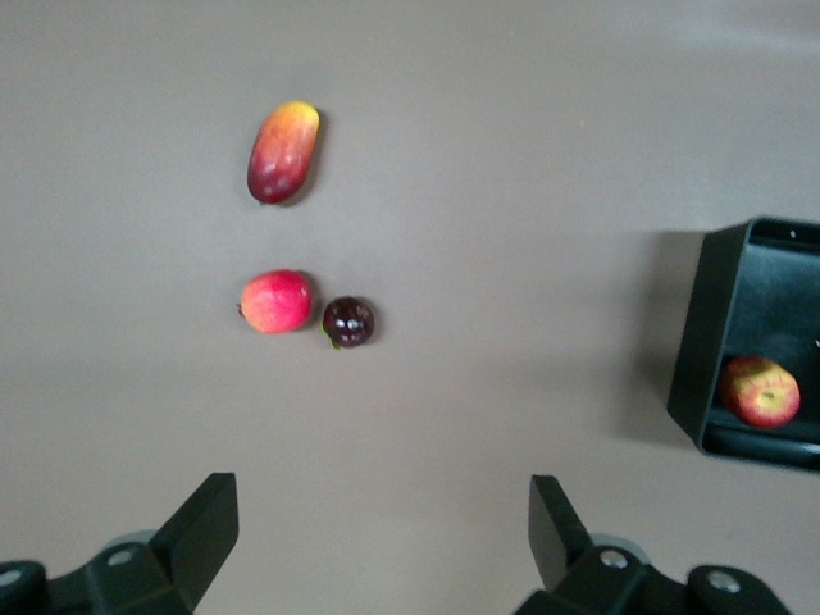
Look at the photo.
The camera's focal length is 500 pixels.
[request] With axes x right, y down, z forward, give the vector in metres that goes from the camera to the apple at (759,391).
[reply] (0.363, 0.082, 0.517)
[request] Give the position of the dark plum in the camera frame (x right, y down, z forward), in metres.
[reply] (-0.073, 0.012, 0.559)
